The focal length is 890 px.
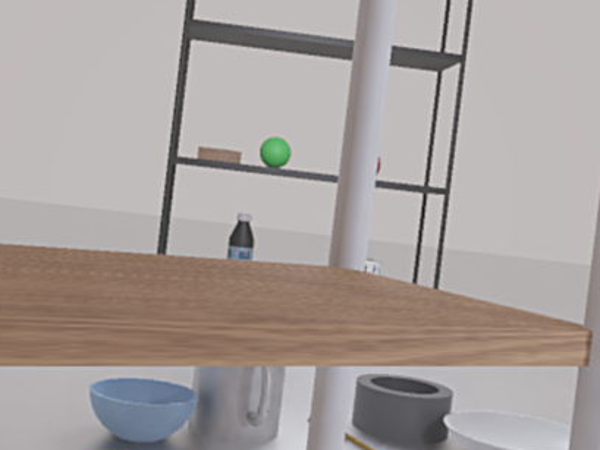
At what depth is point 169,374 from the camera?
1.105 m

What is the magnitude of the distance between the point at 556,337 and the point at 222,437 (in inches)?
22.51

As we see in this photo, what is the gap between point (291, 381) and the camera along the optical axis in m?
1.149

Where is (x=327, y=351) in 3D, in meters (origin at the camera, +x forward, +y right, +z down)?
(0.276, 0.009, 0.039)

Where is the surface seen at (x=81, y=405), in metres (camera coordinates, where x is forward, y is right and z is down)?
(0.916, -0.225, 0.185)

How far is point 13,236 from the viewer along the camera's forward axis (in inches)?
106.74

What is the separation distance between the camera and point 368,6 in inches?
18.97

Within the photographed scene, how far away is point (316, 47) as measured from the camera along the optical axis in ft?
5.946

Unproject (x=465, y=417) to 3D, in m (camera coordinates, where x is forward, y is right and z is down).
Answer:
(0.962, 0.177, 0.205)

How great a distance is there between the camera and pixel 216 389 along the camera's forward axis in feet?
2.796

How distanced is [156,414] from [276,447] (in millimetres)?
129

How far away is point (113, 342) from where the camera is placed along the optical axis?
239 millimetres

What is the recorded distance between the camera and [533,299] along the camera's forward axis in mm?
2694

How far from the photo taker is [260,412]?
822 mm
